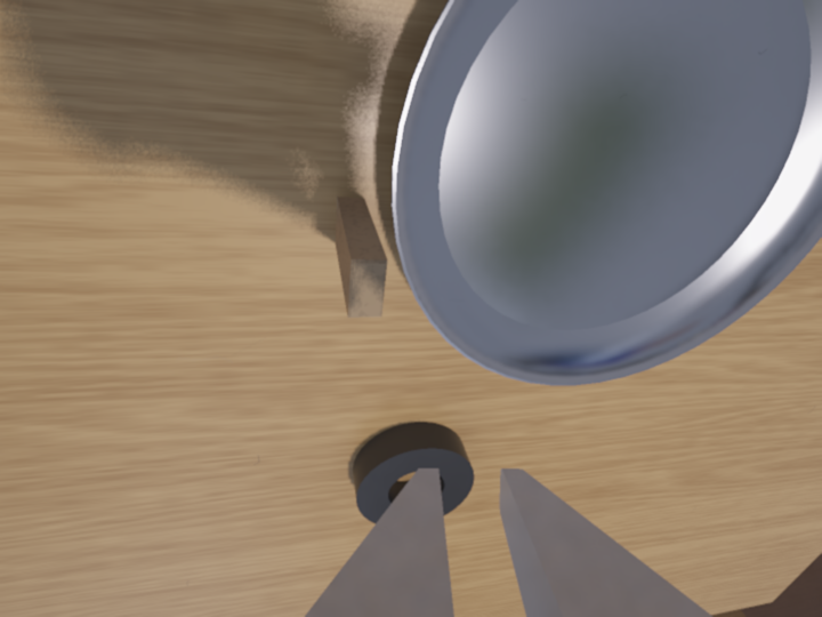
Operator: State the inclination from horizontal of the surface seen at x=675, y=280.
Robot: About 0°.
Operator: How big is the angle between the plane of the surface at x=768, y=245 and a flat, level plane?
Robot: About 32°.
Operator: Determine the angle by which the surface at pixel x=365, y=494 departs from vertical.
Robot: About 90°.
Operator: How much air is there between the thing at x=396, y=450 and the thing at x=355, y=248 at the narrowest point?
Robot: About 109 millimetres.
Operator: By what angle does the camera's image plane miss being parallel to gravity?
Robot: About 56°.
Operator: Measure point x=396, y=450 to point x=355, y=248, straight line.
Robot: About 135 millimetres.
